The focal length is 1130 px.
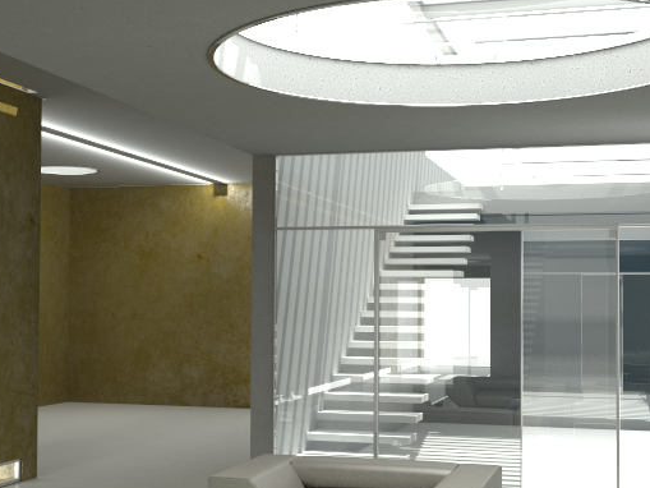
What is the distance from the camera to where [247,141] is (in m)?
8.27

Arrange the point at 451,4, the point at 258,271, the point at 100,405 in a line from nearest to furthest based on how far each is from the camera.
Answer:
the point at 451,4 < the point at 258,271 < the point at 100,405

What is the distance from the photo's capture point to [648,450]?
12.1m

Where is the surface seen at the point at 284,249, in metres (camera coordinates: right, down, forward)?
(-0.32, 0.05, 8.94)

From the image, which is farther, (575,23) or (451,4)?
(575,23)

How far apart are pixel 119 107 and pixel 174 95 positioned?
4.01 meters

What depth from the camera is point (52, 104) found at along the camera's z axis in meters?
10.1

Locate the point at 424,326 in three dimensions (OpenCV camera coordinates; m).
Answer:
(0.75, 0.62, 8.59)

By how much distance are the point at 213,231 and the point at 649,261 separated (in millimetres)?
6190

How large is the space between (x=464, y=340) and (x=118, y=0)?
476 cm

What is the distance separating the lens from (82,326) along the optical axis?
17.2m

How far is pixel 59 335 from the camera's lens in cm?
1693

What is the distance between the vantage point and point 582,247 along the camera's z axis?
8.33m

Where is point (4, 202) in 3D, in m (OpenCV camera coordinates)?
(-2.63, -0.34, 9.19)

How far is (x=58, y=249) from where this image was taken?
16917mm

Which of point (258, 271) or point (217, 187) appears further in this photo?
point (217, 187)

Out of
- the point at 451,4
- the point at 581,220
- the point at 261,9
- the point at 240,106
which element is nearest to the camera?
the point at 261,9

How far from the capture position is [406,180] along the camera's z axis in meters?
8.72

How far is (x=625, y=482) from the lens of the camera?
9868mm

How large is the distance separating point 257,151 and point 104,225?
8.82 meters

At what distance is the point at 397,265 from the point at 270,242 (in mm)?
1050

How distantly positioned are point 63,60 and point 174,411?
10743mm
